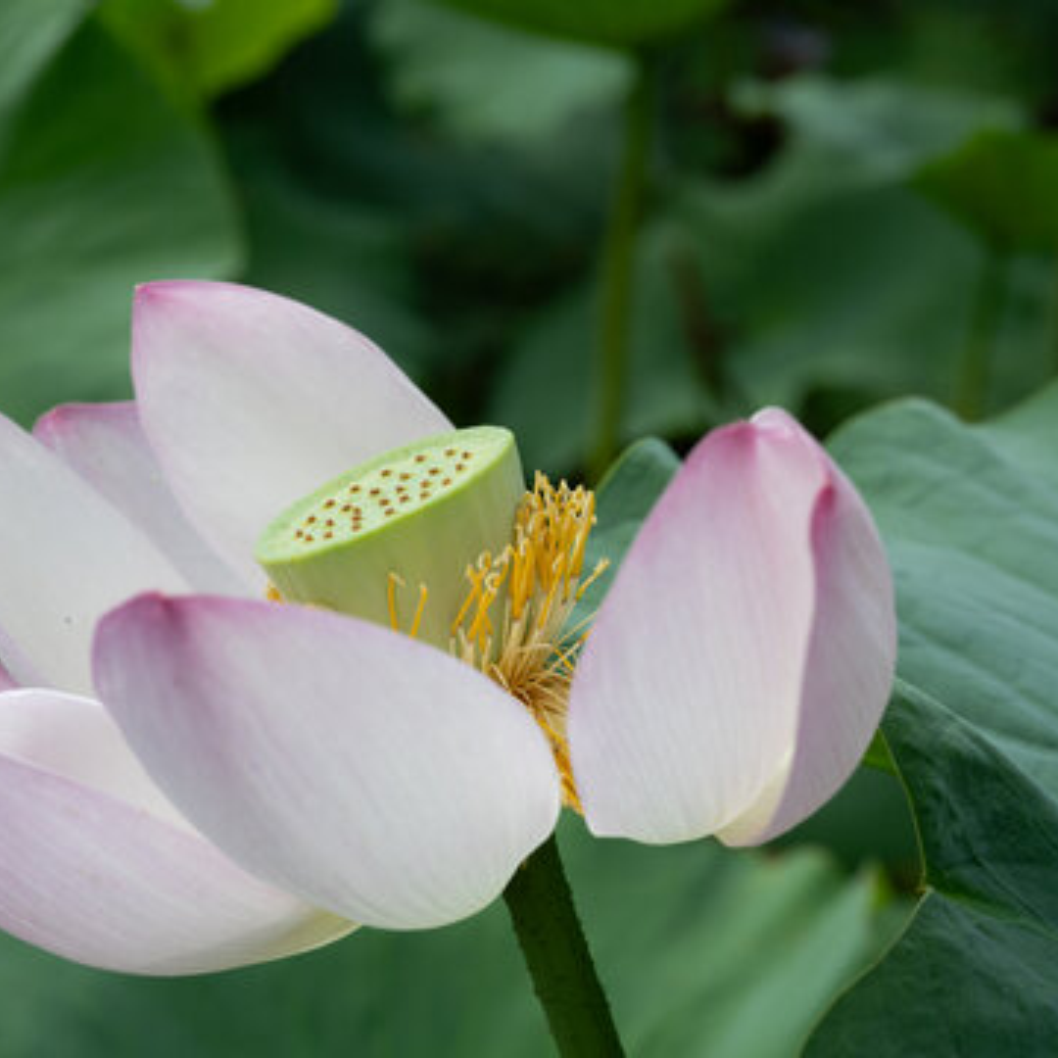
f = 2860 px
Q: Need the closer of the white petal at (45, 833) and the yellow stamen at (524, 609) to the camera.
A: Of the white petal at (45, 833) and the yellow stamen at (524, 609), the lower depth value goes to the white petal.
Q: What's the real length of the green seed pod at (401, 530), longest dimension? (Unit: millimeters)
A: The actual length of the green seed pod at (401, 530) is close to 44 mm.
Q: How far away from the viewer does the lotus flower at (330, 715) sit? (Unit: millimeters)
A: The camera sees the lotus flower at (330, 715) at a depth of 396 mm.
